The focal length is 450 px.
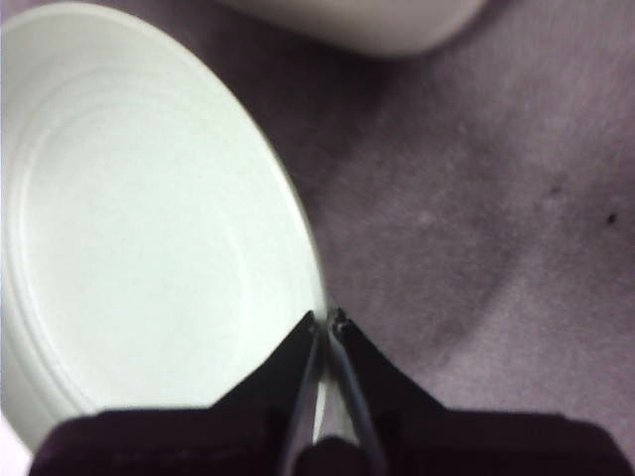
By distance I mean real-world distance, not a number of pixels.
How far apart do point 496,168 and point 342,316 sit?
0.396ft

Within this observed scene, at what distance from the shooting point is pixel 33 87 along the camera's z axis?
17.7 centimetres

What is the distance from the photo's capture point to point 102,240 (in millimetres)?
192

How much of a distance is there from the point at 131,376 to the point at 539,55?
0.752ft

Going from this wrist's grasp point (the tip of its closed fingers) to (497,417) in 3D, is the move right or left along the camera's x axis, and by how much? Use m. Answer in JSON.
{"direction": "right", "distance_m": 0.022}

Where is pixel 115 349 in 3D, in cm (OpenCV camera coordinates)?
(-9.3, 5.0, 20.0)

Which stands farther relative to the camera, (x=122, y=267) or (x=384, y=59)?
(x=384, y=59)

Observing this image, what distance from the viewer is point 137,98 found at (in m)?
0.17

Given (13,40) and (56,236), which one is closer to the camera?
(13,40)

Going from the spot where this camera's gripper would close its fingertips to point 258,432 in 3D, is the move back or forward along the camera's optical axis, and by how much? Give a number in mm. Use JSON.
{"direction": "back", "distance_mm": 79}

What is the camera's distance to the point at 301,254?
144 millimetres

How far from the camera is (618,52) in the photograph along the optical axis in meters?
0.19

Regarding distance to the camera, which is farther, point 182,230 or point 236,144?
point 182,230

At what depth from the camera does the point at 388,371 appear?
0.10 meters

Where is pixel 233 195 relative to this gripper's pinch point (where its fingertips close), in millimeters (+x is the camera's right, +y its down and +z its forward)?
(-33, -41, 29)

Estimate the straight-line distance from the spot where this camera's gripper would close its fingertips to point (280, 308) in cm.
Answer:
3.2

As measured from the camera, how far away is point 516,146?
0.20 m

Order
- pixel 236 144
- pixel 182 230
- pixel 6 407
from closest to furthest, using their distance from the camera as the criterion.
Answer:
pixel 236 144
pixel 182 230
pixel 6 407

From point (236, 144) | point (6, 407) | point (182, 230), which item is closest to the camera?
point (236, 144)

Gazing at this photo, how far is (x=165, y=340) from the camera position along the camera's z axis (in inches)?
7.38

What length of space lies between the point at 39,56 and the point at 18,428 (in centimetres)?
16.0

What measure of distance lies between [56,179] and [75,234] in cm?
2.5

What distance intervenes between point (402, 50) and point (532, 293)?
122mm

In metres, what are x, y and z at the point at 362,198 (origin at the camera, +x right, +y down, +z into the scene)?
(0.019, -0.019, 0.228)

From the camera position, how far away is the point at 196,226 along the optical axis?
173 mm

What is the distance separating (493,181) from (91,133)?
0.17 meters

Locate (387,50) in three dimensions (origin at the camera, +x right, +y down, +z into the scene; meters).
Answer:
(0.028, -0.083, 0.200)
